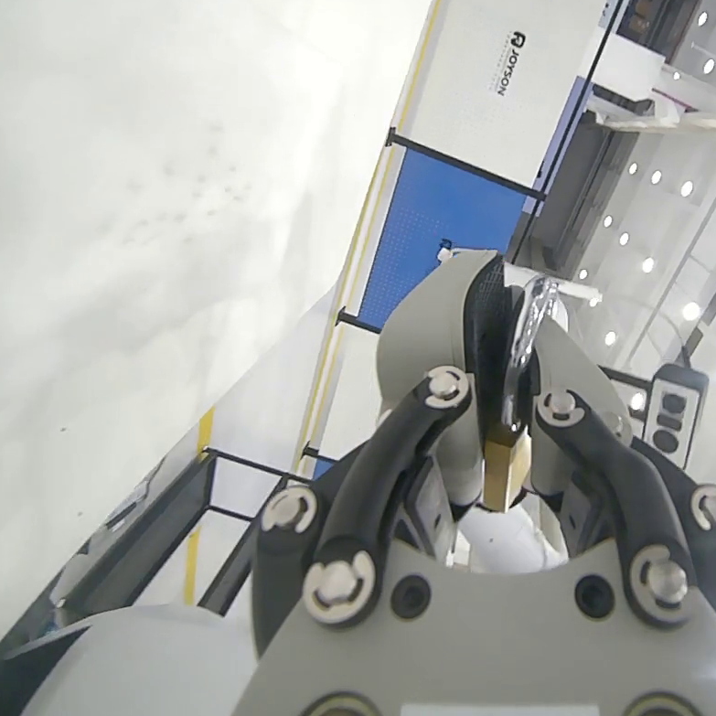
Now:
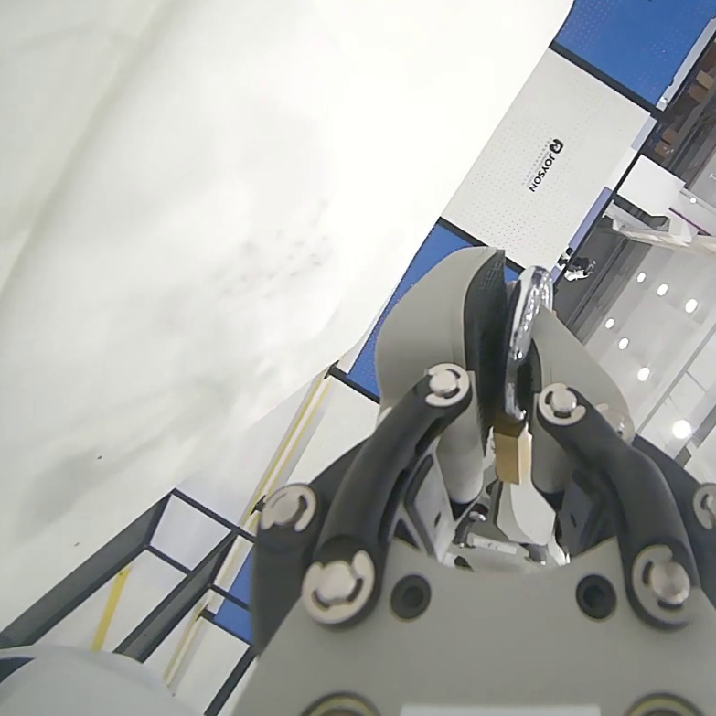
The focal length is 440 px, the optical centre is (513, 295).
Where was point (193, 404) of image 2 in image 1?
[151, 365]
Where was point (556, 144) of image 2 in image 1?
[518, 38]
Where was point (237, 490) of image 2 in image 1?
[282, 440]
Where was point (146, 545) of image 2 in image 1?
[208, 505]
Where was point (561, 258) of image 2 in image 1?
[544, 162]
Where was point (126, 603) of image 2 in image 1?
[206, 558]
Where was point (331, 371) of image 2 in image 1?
[341, 317]
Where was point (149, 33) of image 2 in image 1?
out of view
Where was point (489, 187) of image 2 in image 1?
[456, 98]
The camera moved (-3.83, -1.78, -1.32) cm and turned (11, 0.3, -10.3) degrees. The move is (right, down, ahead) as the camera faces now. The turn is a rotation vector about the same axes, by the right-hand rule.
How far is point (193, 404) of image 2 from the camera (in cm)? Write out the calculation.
In image 1: (151, 365)
Lens distortion: too large to triangulate
Estimated depth ≈ 28.3 cm
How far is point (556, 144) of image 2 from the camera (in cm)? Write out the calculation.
In image 1: (518, 38)
Lens distortion: small
With the camera's turn undone = (518, 38) rotated by (-11, -0.3, 10.3) degrees = (550, 145)
Disparity in x = 550 - 556 = -6 px, too small to triangulate
Estimated depth ≈ 308.7 cm
